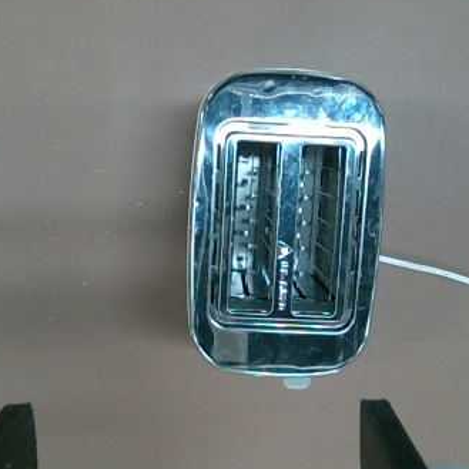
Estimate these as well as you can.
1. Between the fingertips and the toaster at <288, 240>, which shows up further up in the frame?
The toaster at <288, 240>.
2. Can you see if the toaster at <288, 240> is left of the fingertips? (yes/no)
No.
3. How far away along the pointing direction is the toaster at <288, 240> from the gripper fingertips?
Roughly 28.9 centimeters.
